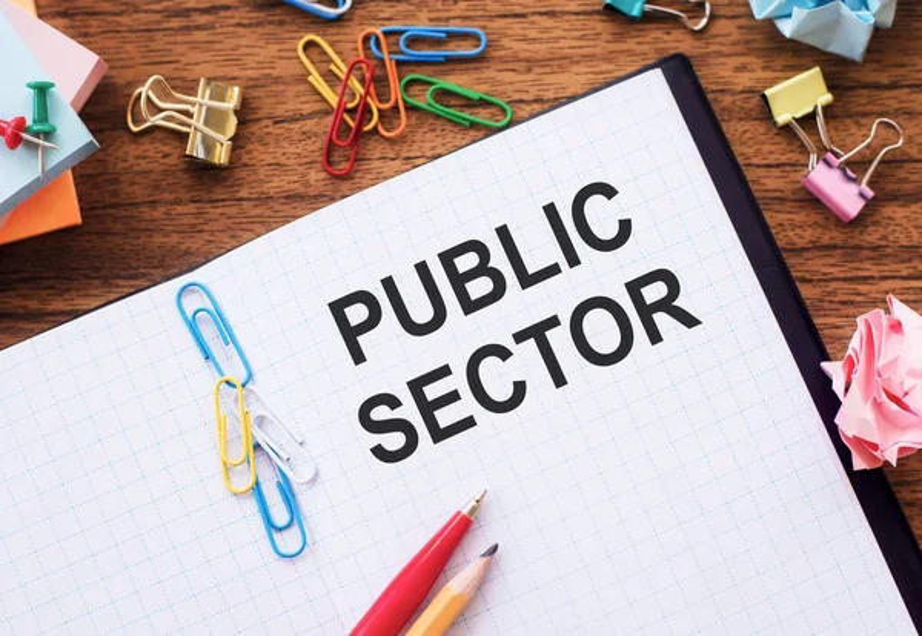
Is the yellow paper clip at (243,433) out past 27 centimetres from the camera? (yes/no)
Yes
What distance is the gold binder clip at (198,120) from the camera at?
34.4 centimetres
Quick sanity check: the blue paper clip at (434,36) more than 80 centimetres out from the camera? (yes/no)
No
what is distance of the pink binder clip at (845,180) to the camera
34.0 centimetres
